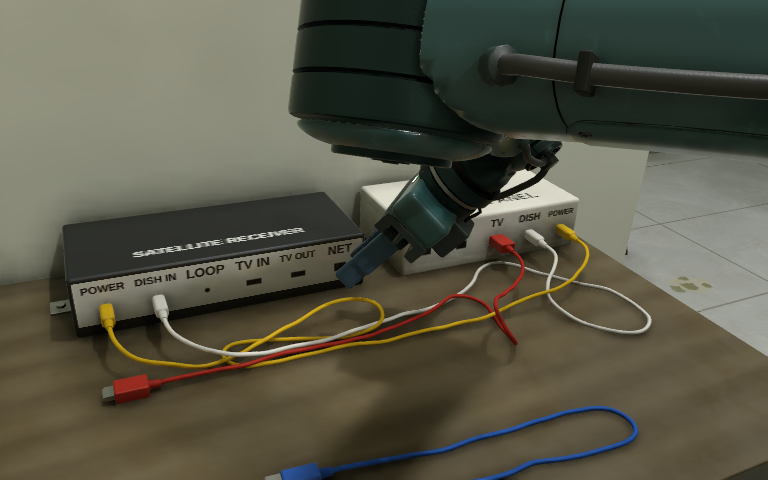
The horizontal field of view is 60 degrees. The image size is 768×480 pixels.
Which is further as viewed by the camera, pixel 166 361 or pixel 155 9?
pixel 155 9

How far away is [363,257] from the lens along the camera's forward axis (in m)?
0.607

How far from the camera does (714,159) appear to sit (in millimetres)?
3776

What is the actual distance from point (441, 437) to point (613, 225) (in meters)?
0.676

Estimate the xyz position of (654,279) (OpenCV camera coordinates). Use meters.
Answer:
(1.007, 0.147, 2.466)

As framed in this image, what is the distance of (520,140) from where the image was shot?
481mm

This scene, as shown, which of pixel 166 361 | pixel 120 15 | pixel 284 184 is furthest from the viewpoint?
pixel 284 184

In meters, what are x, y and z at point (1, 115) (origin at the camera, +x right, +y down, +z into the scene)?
(-0.377, -0.123, 0.653)

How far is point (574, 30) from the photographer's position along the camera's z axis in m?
0.196

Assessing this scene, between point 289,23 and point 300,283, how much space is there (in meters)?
0.288

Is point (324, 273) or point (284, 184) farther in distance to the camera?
point (284, 184)

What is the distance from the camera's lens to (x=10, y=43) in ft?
2.068

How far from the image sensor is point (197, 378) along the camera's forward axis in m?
0.593

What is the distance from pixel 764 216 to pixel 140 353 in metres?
3.148

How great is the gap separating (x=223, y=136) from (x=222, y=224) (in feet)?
0.345

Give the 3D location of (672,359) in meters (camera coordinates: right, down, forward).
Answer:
(0.283, 0.117, 0.651)

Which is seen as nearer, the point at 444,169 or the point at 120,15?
the point at 444,169

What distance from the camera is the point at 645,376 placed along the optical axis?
0.624 meters

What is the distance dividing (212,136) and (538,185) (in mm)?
420

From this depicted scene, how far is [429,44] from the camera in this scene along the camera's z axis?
0.713 feet

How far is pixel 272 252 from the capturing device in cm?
68.5

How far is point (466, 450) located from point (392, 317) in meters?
0.187

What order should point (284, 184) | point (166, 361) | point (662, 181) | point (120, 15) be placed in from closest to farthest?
1. point (166, 361)
2. point (120, 15)
3. point (284, 184)
4. point (662, 181)
